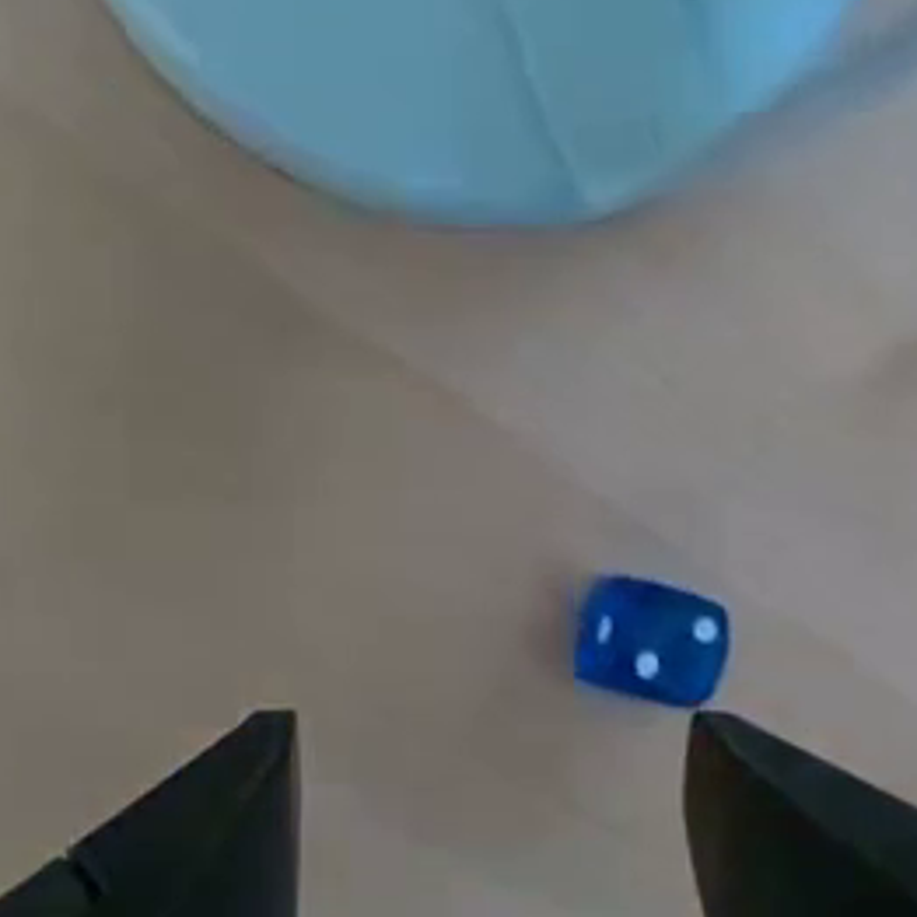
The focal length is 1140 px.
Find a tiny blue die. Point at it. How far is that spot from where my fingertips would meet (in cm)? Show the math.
Where the fingertips would meet: pixel (512, 763), depth ≈ 10.9 cm
Tiny blue die: pixel (649, 638), depth ≈ 13.5 cm
Ahead = object depth − fingertip depth = 13.5 − 10.9 = 2.6 cm
Right of the fingertips ≈ 1.9 cm
Down from the fingertips ≈ -1.0 cm
Distance = √(ahead² + right² + down²) = √(2.6² + 1.9² + (-1.0)²) = 3.4 cm
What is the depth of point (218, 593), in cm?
13.2
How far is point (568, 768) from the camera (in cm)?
14.3
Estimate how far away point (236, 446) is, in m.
0.13
